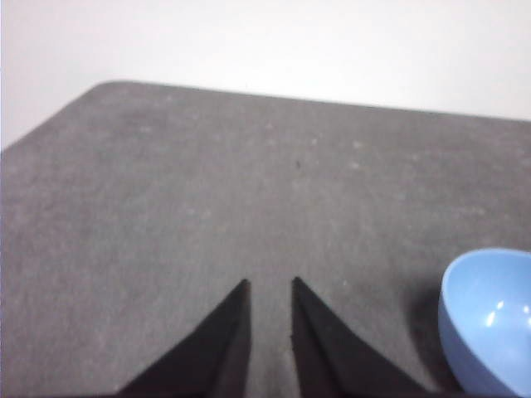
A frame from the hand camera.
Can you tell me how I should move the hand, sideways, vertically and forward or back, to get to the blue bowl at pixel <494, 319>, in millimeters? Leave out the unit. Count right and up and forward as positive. +159, -105, +119
